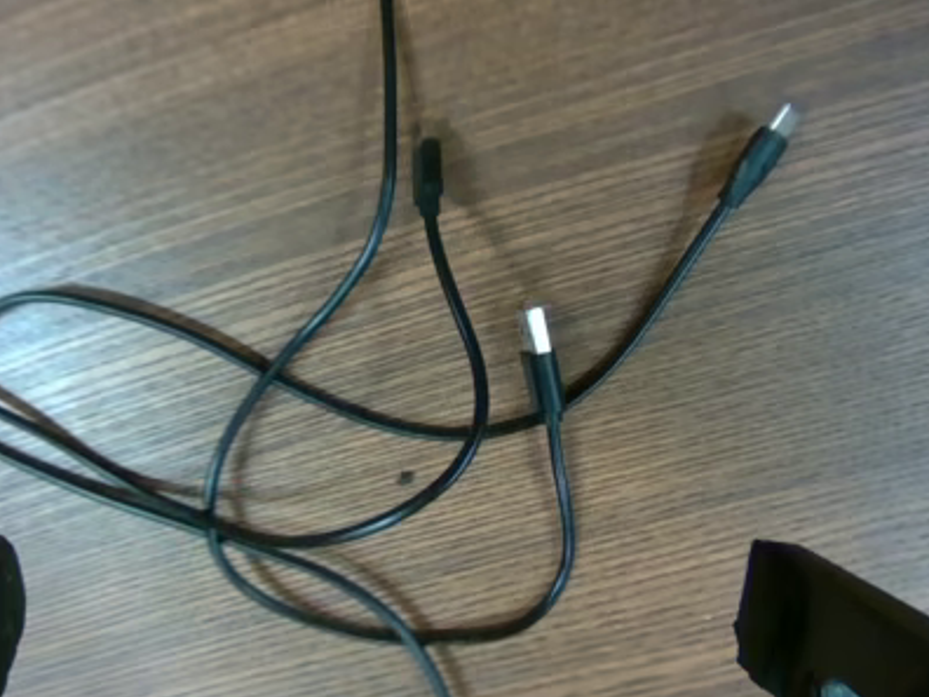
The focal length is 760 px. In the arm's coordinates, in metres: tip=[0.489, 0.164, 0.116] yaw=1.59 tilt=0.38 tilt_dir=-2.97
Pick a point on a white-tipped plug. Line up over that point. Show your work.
White-tipped plug: at (540, 332)
Going straight down, the gripper lands at: (421, 396)
Error right in the picture: about 0.031 m
Error up in the picture: about 0.020 m
Picture right, in the arm's axes = (cos(yaw), sin(yaw)) = (cos(1.59), sin(1.59)) = (-0.019, 1.000)
Picture up, in the arm's axes = (-sin(yaw), cos(yaw)) = (-1.000, -0.019)
Move = error right * picture right + error up * picture up = 0.031 * (-0.019, 1.000) + 0.020 * (-1.000, -0.019) = (-0.021, 0.031) m
Target = tip + move = (0.489, 0.164) + (-0.021, 0.031) = (0.468, 0.195) m
Length of the move = sqrt((-0.021)^2 + 0.031^2) = 0.037 m
Lined up already (within 0.02 m)? 0.037 >= 0.02, so no
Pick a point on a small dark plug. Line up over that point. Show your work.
Small dark plug: at (430, 177)
Going straight down, the gripper lands at: (421, 396)
Error right in the picture: about 0.002 m
Error up in the picture: about 0.061 m
Picture right, in the arm's axes = (cos(yaw), sin(yaw)) = (cos(1.59), sin(1.59)) = (-0.019, 1.000)
Picture up, in the arm's axes = (-sin(yaw), cos(yaw)) = (-1.000, -0.019)
Move = error right * picture right + error up * picture up = 0.002 * (-0.019, 1.000) + 0.061 * (-1.000, -0.019) = (-0.061, 0.001) m
Target = tip + move = (0.489, 0.164) + (-0.061, 0.001) = (0.428, 0.165) m
Length of the move = sqrt((-0.061)^2 + 0.001^2) = 0.061 m
Lined up already (within 0.02 m)? 0.061 >= 0.02, so no
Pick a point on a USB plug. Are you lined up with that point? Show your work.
USB plug: at (775, 132)
Going straight down, the gripper lands at: (421, 396)
Error right in the picture: about 0.089 m
Error up in the picture: about 0.072 m
Picture right, in the arm's axes = (cos(yaw), sin(yaw)) = (cos(1.59), sin(1.59)) = (-0.019, 1.000)
Picture up, in the arm's axes = (-sin(yaw), cos(yaw)) = (-1.000, -0.019)
Move = error right * picture right + error up * picture up = 0.089 * (-0.019, 1.000) + 0.072 * (-1.000, -0.019) = (-0.074, 0.088) m
Target = tip + move = (0.489, 0.164) + (-0.074, 0.088) = (0.415, 0.252) m
Length of the move = sqrt((-0.074)^2 + 0.088^2) = 0.115 m
Lined up (within 0.02 m)? 0.115 >= 0.02, so no
